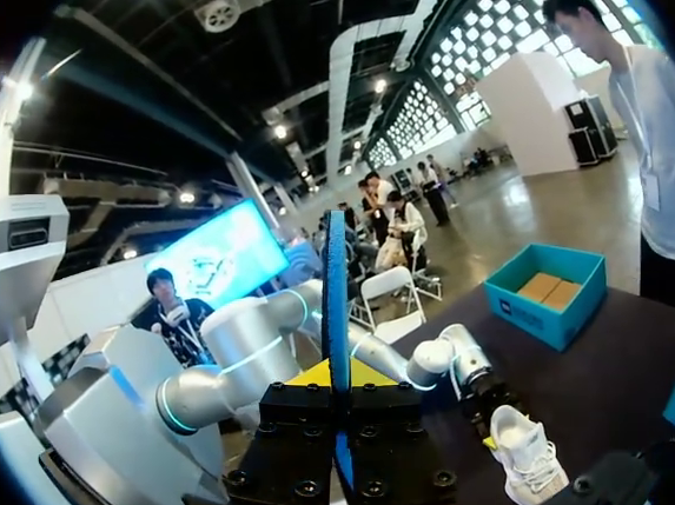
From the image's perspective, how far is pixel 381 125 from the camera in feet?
24.13

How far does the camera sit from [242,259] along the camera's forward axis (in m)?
1.82

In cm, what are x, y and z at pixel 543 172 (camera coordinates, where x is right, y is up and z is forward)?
(456.4, 189.4, 390.4)

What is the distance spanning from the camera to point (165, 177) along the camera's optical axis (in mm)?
4524

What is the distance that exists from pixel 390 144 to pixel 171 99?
6.33 metres

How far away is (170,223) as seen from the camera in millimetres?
5290

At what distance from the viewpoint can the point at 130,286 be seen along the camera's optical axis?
2.42m

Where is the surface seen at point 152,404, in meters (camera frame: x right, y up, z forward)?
(-0.354, -0.277, 0.302)

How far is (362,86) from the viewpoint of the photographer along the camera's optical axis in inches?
221.21

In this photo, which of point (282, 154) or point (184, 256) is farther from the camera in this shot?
point (282, 154)

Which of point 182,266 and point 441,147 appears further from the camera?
point 441,147

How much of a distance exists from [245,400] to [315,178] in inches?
286.11

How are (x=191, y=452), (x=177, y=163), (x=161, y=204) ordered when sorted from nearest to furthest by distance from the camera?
(x=191, y=452) < (x=177, y=163) < (x=161, y=204)

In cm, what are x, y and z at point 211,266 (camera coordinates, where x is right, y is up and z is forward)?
(-96.3, -9.6, 172.3)

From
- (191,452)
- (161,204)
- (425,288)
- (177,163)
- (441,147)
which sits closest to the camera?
(191,452)

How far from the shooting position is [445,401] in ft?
1.84

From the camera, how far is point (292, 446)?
0.06m

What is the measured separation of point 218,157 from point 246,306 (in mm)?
6128

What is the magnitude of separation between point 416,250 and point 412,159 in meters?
5.50

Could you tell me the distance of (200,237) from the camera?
170.3 centimetres

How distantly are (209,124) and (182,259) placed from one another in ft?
13.36

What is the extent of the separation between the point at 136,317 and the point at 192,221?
4.28m

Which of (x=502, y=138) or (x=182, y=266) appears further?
(x=502, y=138)
